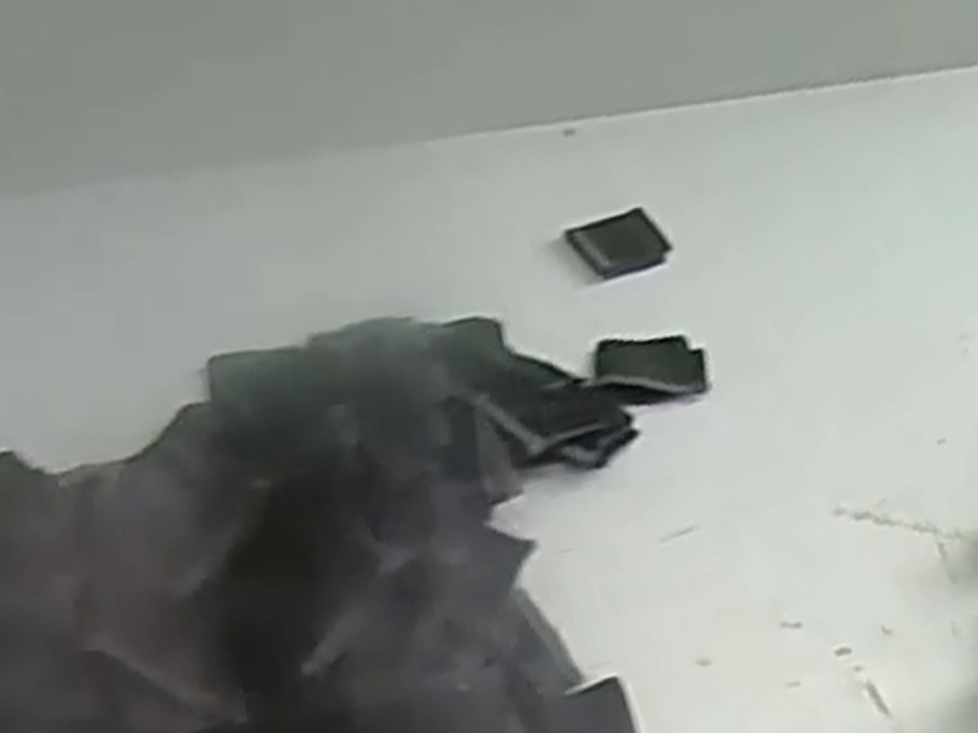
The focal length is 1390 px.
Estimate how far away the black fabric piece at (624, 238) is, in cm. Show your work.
Edge pixels: (580, 258), (662, 231)
True size ≈ 4.7 cm
Apparent size = √((662 − 580)² + (258 − 231)²) = 86 px
Distance from the camera = focal length × true size / apparent size = 1390 × 4.7 / 86 = 76.0 cm
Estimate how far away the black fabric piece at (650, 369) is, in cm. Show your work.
Edge pixels: (593, 365), (707, 365)
True size ≈ 5.5 cm
Apparent size = 707 − 593 = 114 px
Distance from the camera = focal length × true size / apparent size = 1390 × 5.5 / 114 = 67.1 cm
